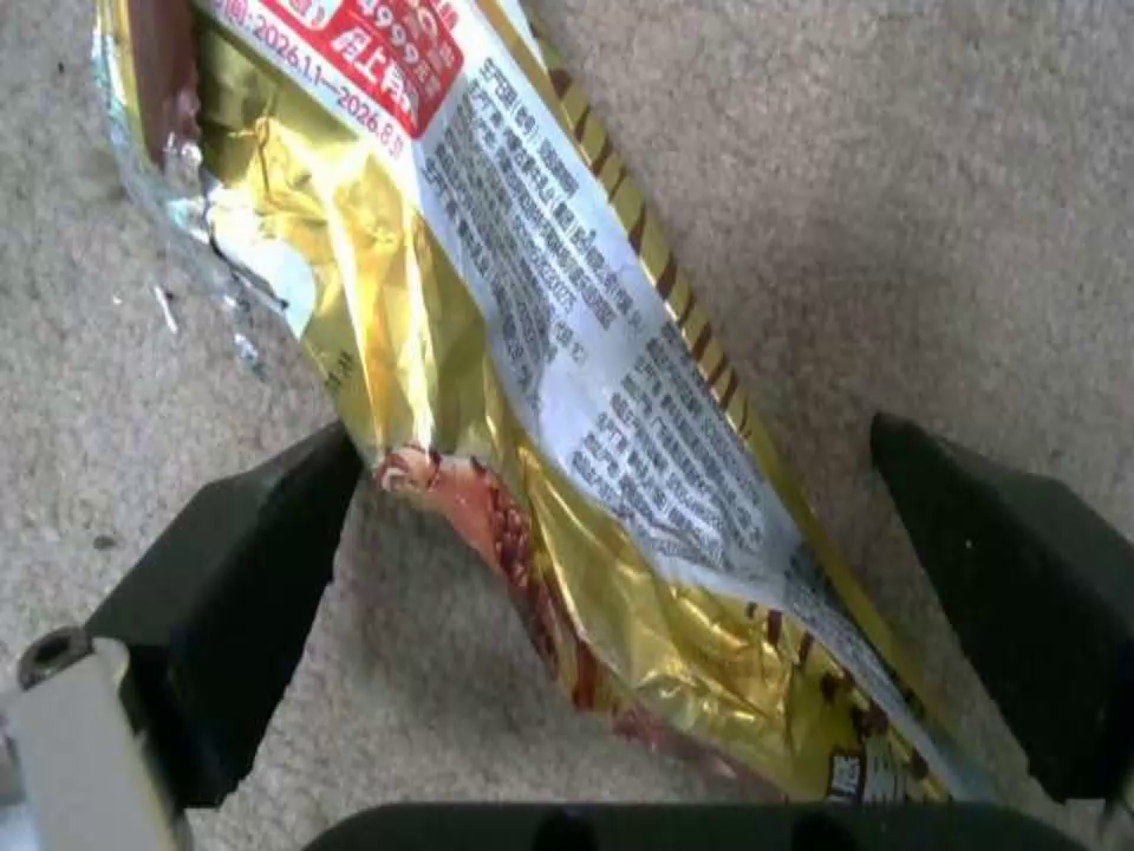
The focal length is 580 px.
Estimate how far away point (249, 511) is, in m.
0.086
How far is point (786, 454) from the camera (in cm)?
11.5
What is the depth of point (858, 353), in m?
0.114
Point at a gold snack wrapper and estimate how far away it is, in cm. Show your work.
Location: (415, 181)
Edge pixels: (416, 502), (710, 329)
Size in the image = √((710 − 416)² + (502 − 329)²) = 341 px
Physical size ≈ 5.2 cm
Depth = focal length × physical size / size in the image = 580 × 5.2 / 341 = 8.8 cm
